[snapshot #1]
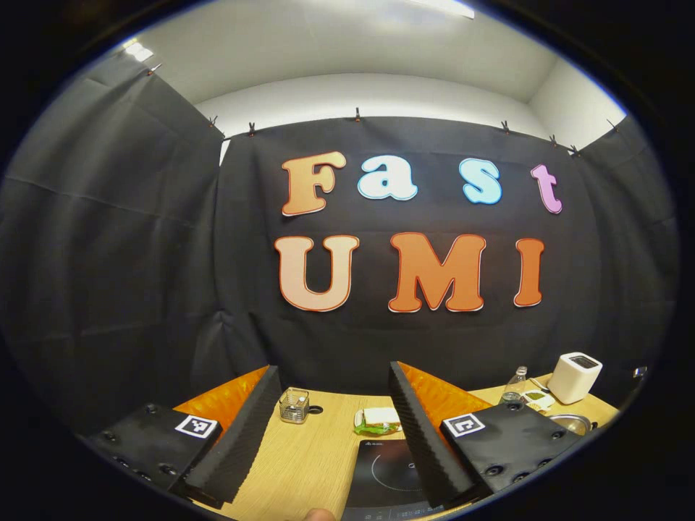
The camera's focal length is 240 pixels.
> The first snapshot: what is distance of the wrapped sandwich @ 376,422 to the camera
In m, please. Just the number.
0.510
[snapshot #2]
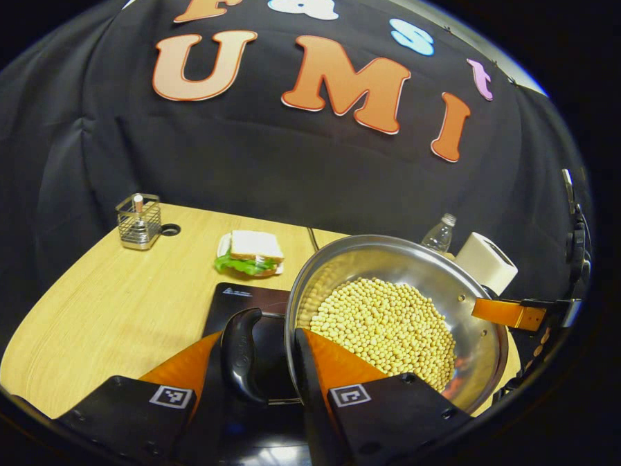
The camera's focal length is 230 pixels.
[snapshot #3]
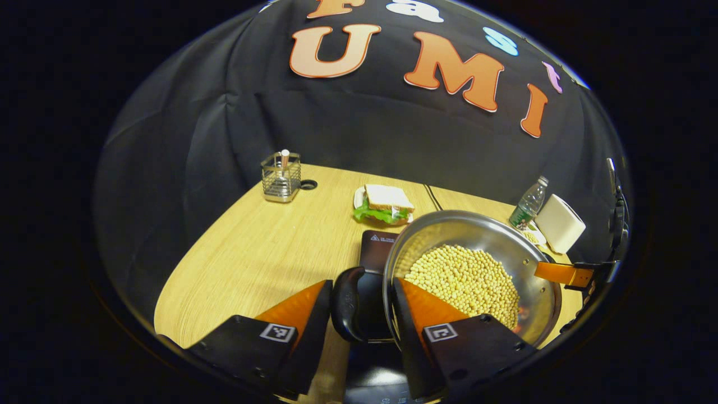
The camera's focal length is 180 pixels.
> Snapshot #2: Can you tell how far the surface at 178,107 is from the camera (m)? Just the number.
0.461
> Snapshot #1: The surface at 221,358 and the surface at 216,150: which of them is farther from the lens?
surface at 216,150
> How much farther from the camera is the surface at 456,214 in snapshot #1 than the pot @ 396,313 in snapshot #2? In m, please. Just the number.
0.555
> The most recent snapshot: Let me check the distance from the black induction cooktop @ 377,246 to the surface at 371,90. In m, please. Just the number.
0.531
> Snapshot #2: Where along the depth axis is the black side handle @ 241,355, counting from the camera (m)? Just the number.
0.104
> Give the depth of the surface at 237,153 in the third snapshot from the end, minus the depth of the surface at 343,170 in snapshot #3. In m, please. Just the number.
0.326
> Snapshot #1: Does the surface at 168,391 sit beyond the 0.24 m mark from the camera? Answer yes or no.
Yes
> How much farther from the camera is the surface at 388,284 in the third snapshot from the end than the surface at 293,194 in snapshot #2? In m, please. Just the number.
0.132
